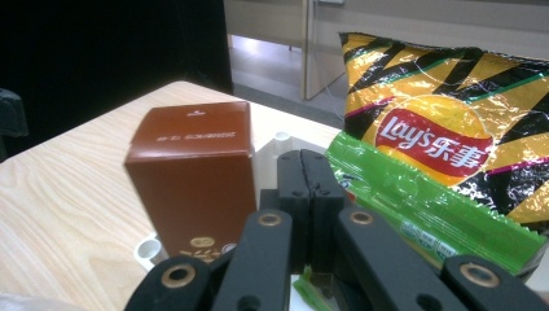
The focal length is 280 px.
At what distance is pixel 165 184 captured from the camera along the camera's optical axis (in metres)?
0.122

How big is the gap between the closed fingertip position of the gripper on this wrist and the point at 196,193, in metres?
0.047

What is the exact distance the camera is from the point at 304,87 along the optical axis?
5.785 feet

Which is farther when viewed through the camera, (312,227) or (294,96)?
(294,96)

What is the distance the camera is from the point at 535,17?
3.416ft

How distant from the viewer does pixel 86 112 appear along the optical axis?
119.6 cm

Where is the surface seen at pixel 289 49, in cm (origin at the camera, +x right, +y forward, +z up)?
(13.9, 259.9, 98.3)

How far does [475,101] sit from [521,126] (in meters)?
0.023

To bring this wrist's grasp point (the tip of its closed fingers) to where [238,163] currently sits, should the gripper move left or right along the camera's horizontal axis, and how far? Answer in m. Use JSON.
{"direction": "left", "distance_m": 0.024}

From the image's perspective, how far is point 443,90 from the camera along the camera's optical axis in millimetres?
161

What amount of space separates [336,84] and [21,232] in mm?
1927

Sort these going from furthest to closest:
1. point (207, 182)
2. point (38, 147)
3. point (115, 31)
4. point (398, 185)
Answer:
point (115, 31) > point (38, 147) > point (398, 185) > point (207, 182)

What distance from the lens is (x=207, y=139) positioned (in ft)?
0.403

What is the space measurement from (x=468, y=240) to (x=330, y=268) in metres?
0.093

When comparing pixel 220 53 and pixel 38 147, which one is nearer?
pixel 38 147

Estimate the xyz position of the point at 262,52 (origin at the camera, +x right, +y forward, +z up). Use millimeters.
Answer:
(-111, 2574, 950)

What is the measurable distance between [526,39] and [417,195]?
138.0 cm

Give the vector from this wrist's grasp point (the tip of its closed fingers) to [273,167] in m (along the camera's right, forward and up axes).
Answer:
(-0.009, 0.211, -0.007)

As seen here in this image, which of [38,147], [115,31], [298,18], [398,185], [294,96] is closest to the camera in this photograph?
[398,185]

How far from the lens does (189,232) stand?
0.142 m

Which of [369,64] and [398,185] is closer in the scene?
[398,185]

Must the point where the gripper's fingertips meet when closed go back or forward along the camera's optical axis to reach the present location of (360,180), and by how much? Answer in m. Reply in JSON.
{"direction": "forward", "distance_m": 0.063}

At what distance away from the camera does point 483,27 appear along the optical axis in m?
1.138

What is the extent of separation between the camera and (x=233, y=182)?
4.89 inches

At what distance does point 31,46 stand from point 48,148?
80.8 centimetres

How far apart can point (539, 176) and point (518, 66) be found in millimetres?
55

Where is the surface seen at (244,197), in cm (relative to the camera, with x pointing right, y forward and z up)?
(-1.4, 13.1, -1.9)
